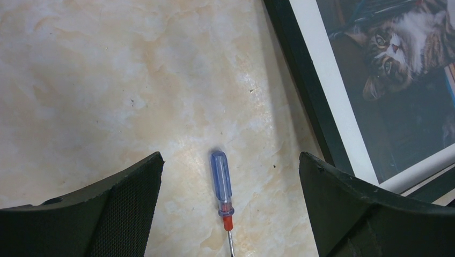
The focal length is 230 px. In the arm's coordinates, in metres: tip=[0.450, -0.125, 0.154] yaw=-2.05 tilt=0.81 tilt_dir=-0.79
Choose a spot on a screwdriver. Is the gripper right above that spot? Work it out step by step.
Screwdriver: pixel (218, 160)
Going straight down, the gripper lands at: (197, 132)
Offset right in the picture ≈ 0.022 m
Offset up in the picture ≈ -0.032 m
Picture right, in the arm's axes = (cos(yaw), sin(yaw)) = (cos(-2.05), sin(-2.05)) = (-0.461, -0.887)
Picture up, in the arm's axes = (-sin(yaw), cos(yaw)) = (0.887, -0.461)
Move = offset right × picture right + offset up × picture up = 0.022 × (-0.461, -0.887) + (-0.032) × (0.887, -0.461) = (-0.039, -0.005) m
New position = tip + move = (0.450, -0.125) + (-0.039, -0.005) = (0.411, -0.130) m
Length of the move = √((-0.039)² + (-0.005)²) = 0.039 m
Lined up (within 0.02 m)? 0.039 ≥ 0.02, so no
